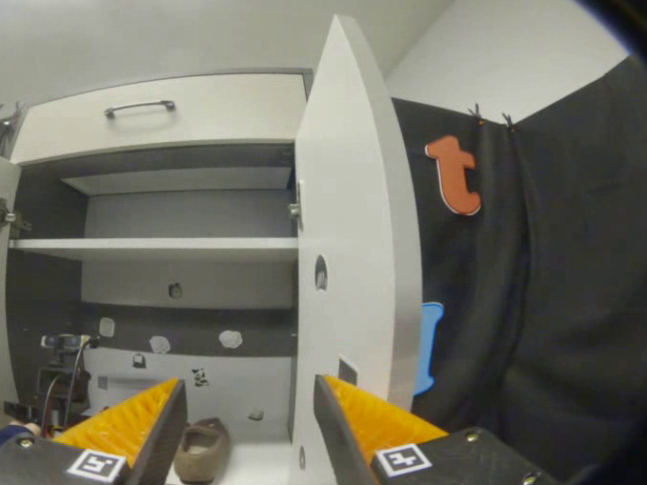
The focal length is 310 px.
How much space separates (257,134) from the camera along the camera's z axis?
14.84 inches

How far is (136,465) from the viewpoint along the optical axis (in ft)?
0.18

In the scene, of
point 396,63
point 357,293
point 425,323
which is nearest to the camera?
point 357,293

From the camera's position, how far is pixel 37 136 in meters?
0.30

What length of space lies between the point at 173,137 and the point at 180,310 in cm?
41.4

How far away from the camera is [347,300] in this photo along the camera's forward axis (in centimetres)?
18.7

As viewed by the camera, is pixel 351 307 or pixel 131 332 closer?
pixel 351 307

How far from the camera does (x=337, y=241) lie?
0.21 meters

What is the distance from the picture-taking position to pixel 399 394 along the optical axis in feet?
0.40

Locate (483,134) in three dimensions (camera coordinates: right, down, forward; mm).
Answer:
(525, -373, 815)

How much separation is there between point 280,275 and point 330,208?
17.27 inches

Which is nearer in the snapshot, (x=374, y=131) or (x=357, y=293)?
(x=374, y=131)

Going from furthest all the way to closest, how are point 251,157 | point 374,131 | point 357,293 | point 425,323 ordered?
point 425,323 > point 251,157 > point 357,293 > point 374,131

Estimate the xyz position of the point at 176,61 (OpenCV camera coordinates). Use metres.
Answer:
(-0.789, -1.271, 1.385)

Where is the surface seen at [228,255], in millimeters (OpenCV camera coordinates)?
(-145, 23, 451)

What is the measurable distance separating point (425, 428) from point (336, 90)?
222 mm

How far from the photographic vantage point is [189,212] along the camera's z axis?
59.8 cm

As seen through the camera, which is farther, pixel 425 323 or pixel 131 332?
pixel 425 323

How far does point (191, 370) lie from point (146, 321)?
15.8 cm

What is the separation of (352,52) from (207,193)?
0.54 m

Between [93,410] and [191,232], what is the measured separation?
573mm

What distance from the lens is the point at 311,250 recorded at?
295 mm

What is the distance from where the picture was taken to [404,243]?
13.2cm
